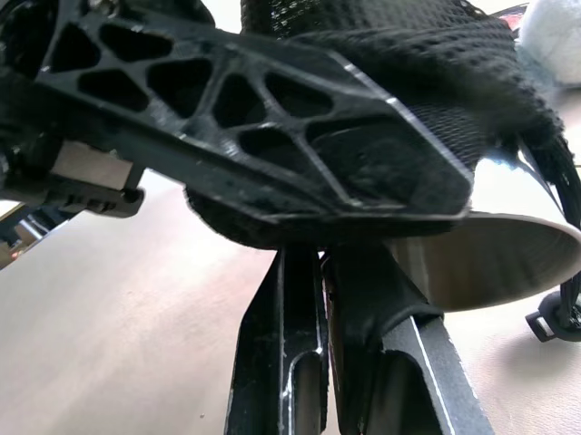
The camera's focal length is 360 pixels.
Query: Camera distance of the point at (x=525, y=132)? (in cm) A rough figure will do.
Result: About 7 cm from the camera.
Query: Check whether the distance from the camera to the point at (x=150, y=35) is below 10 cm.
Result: Yes.
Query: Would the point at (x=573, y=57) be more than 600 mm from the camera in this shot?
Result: No.
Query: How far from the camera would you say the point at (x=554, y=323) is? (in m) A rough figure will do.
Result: It's about 0.12 m away.
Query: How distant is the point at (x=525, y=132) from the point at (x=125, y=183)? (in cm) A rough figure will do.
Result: Around 10 cm, point to point.
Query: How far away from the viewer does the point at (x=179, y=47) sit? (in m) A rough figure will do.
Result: It's about 0.06 m away.
